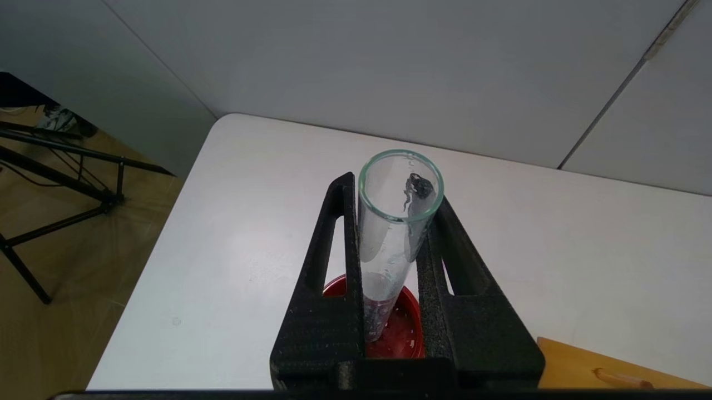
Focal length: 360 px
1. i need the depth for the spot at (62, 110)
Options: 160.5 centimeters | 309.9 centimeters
160.5 centimeters
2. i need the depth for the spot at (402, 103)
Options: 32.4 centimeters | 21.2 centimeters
32.4 centimeters
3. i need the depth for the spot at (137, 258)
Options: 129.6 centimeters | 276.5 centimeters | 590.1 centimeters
129.6 centimeters
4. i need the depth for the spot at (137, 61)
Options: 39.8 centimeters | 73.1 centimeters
39.8 centimeters
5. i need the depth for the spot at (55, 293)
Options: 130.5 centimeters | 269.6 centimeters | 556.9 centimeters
130.5 centimeters
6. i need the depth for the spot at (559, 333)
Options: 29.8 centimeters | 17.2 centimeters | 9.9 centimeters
29.8 centimeters
